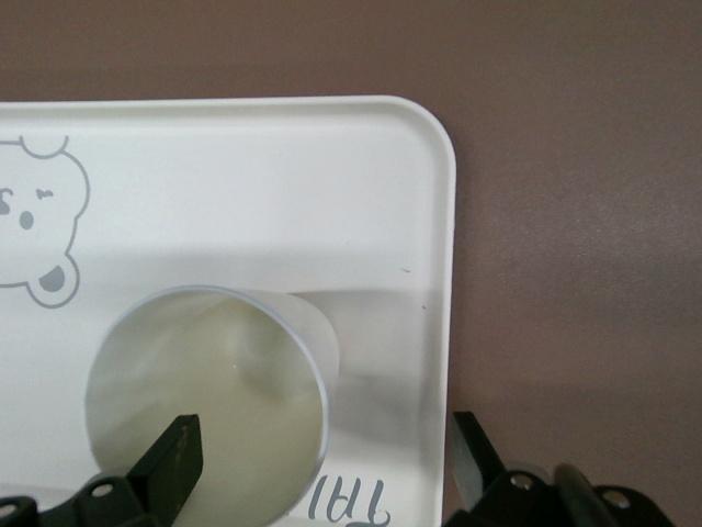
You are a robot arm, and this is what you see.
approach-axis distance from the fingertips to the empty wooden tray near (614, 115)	no empty wooden tray in view
fingertip-to-cream bear tray near (275, 187) lateral offset	2.6 cm left
